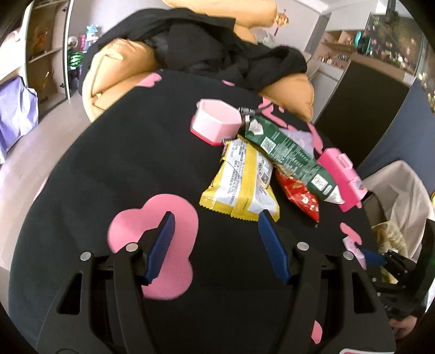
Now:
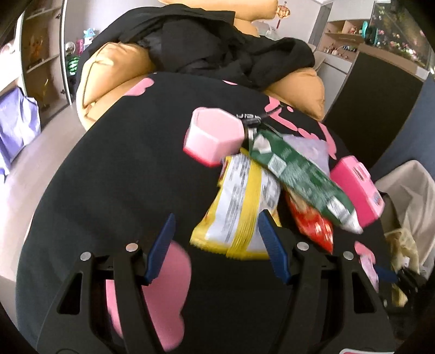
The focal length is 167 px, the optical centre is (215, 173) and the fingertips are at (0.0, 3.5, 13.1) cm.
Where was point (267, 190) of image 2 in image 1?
[261, 168]
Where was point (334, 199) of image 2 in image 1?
[317, 175]
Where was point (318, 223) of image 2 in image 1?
[305, 195]
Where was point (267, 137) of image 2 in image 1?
[260, 122]
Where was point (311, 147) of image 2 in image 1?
[298, 139]
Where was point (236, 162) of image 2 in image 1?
[235, 144]
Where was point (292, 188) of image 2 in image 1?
[281, 163]
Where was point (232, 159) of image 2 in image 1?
[232, 143]
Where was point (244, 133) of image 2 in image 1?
[241, 121]
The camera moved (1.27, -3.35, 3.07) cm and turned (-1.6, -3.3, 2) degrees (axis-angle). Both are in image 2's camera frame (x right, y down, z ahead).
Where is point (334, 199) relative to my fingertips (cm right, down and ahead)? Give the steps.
In image 1: (317, 175)
Lens distortion: too large to triangulate
Depth by eye: about 13.8 cm
Right of the camera: about 12.2 cm
Down from the camera: about 2.6 cm
Offset = (right, down, depth) - fingertips = (12.2, 2.6, 13.8) - (0.0, 3.5, 13.1) = (12.2, -0.9, 0.7) cm
Would closing now pinch that exact spot? no
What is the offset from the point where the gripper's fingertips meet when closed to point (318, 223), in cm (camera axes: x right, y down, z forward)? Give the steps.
In image 1: (305, 195)
Lens distortion: too large to triangulate
Depth by eye: about 13.6 cm
Right of the camera: about 10.1 cm
Down from the camera: about 4.8 cm
Offset = (right, down, depth) - fingertips = (10.1, 4.8, 13.6) - (0.0, 3.5, 13.1) = (10.1, 1.3, 0.5) cm
Would closing now pinch that exact spot? no
